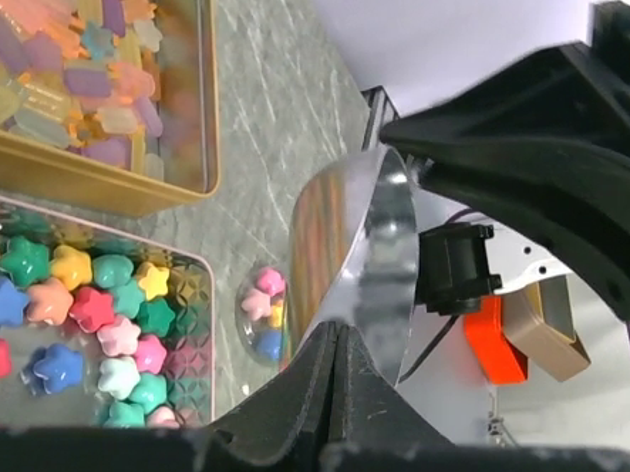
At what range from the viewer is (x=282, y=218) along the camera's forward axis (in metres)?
0.499

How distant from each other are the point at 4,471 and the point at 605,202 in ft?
0.557

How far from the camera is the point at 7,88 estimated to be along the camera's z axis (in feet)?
0.950

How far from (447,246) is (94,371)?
33.0cm

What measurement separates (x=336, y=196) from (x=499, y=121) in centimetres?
7.9

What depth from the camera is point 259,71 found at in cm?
51.4

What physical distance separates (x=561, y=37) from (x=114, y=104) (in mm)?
542

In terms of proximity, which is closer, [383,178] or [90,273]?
[383,178]

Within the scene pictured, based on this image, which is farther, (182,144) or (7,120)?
(182,144)

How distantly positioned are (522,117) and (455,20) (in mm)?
516

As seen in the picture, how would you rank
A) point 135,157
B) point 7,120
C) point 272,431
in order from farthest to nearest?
1. point 135,157
2. point 7,120
3. point 272,431

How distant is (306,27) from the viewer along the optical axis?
61.3 cm

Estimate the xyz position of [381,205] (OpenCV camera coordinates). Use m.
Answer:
(0.021, -0.010, 0.177)

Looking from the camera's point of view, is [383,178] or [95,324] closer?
[383,178]

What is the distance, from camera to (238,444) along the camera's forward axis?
71mm

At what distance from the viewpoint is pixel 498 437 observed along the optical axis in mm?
891

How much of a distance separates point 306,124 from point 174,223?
0.749 feet

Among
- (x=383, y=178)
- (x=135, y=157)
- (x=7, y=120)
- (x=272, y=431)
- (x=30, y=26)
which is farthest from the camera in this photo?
(x=135, y=157)

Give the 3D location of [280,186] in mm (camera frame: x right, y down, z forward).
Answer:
(-30, -43, 506)

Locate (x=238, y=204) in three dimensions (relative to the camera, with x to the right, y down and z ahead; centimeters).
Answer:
(-6.0, -2.5, 44.9)

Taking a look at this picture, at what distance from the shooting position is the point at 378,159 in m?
0.183

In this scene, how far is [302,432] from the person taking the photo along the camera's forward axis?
0.076 metres

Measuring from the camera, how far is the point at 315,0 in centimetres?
67.7
